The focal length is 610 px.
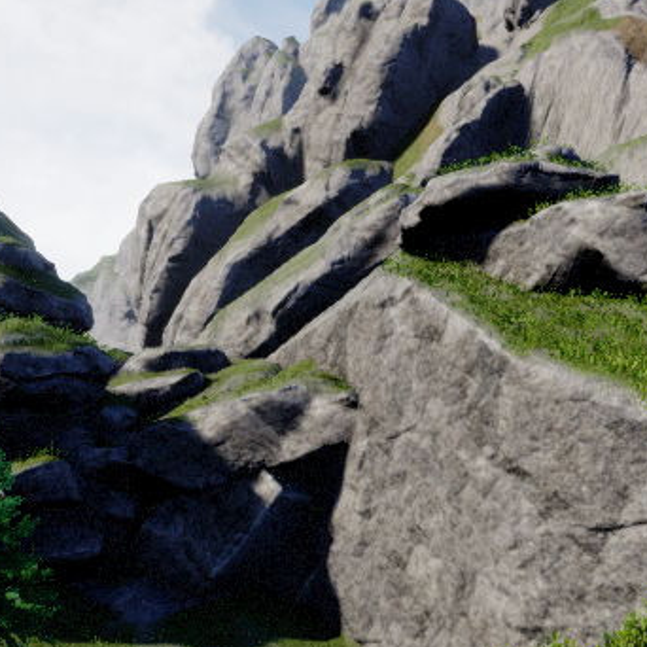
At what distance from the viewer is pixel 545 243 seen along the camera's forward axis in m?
26.9

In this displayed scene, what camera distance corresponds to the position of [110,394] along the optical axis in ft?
97.7

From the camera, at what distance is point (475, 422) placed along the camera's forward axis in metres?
22.4

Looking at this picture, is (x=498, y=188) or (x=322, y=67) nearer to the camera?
(x=498, y=188)

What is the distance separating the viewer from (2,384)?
24.9 meters

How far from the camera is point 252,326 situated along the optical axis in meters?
41.7

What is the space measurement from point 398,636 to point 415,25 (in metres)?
62.4

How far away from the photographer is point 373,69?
6771 cm

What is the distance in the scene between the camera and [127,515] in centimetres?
2963

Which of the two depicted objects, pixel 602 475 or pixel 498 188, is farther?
pixel 498 188

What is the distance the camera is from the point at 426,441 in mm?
24887

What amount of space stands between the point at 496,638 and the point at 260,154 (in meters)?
60.1

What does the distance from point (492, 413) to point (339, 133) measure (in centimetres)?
5183

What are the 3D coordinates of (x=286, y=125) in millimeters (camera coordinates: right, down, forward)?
(-4237, -21518, 72129)

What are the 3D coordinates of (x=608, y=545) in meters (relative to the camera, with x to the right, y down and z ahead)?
(8.38, 6.59, 17.23)

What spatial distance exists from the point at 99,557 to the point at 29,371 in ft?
34.9

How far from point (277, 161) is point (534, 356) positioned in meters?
55.1

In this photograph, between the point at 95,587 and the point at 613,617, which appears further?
the point at 95,587

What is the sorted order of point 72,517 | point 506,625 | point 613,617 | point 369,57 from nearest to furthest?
point 613,617 → point 506,625 → point 72,517 → point 369,57

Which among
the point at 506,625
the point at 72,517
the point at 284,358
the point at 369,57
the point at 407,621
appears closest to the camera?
the point at 506,625

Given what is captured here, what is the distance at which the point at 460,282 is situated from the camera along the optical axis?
2717 cm

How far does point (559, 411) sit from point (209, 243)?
53.3 metres

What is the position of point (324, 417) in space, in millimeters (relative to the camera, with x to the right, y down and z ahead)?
(33, 4832, 30078)
